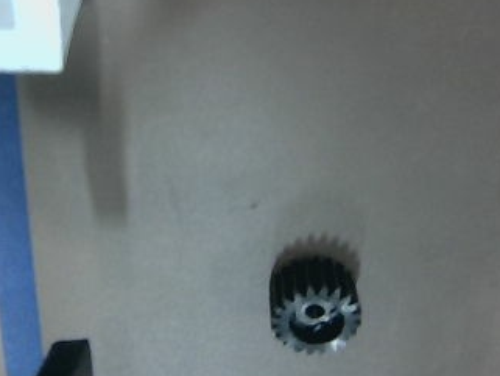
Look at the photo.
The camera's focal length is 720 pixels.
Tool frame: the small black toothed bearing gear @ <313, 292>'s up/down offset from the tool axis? Up by 1.0cm.
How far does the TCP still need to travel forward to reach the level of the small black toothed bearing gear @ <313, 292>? Around 1.0cm.
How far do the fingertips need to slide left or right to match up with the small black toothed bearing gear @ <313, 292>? Right by 0.2cm.
